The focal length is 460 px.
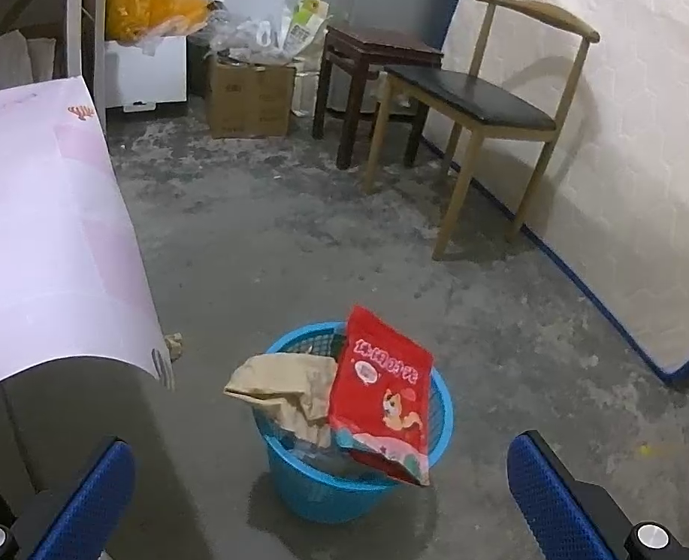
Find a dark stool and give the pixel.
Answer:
[372,68]

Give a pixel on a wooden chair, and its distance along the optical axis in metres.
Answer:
(485, 110), 1.026 metres

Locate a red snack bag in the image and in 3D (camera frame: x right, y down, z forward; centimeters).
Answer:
(381, 395), at (4.4, 13.7, 53.8)

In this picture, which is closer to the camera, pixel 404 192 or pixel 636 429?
pixel 636 429

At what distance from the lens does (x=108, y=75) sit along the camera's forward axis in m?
1.53

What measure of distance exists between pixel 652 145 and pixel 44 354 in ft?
4.43

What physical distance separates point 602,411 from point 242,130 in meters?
1.46

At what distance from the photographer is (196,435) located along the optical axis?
2.290 ft

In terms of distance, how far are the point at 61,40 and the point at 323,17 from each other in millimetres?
1003

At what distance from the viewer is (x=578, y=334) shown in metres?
1.12

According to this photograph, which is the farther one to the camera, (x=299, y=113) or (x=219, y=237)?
(x=299, y=113)

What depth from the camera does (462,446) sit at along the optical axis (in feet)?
2.58

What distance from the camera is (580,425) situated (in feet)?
2.87

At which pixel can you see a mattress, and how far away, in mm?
(687, 68), 879 mm

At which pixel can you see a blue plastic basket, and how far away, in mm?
[362,483], 476 mm

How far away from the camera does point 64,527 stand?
0.221 ft

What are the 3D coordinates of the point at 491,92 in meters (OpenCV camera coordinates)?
(0.420, -0.540, 1.206)

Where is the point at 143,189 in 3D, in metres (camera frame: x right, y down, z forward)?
(-0.575, -0.268, 1.231)

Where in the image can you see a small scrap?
[174, 344]

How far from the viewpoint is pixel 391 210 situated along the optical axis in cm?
138.9

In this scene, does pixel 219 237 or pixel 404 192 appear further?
pixel 404 192

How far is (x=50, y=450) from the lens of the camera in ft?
1.98

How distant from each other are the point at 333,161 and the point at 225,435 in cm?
111.4
